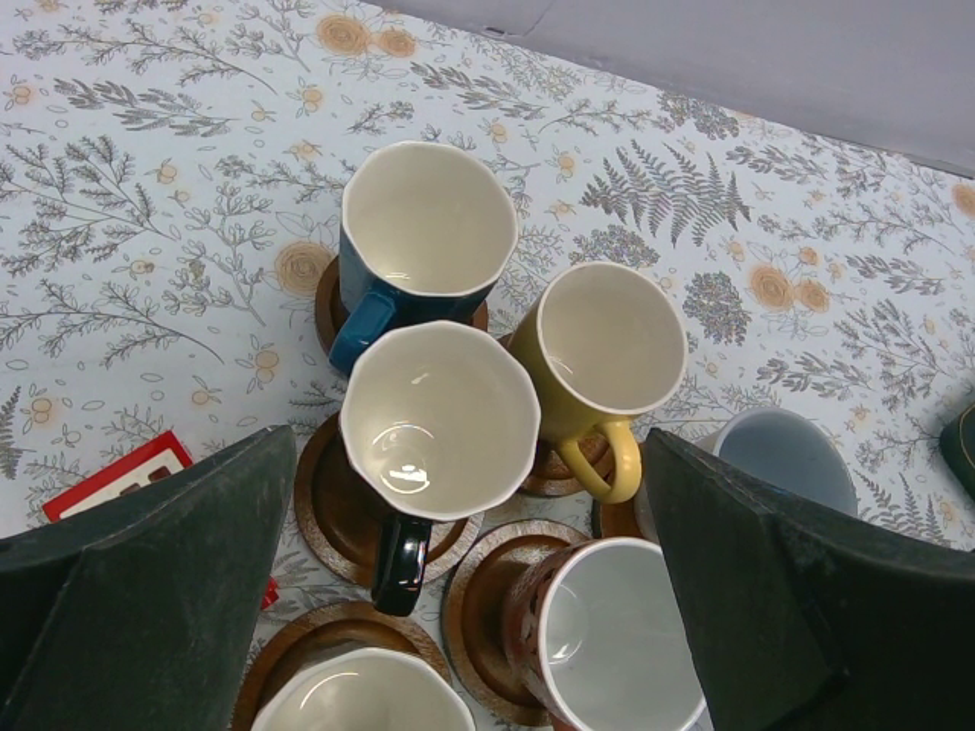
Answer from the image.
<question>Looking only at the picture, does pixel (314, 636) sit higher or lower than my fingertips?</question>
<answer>lower</answer>
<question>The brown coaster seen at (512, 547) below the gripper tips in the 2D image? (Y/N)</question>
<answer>Y</answer>
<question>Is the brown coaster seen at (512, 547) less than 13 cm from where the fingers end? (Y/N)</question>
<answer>N</answer>
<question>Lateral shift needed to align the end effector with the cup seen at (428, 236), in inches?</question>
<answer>0.9 to the left</answer>
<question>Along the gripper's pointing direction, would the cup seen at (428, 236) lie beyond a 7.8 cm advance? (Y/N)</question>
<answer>Y</answer>
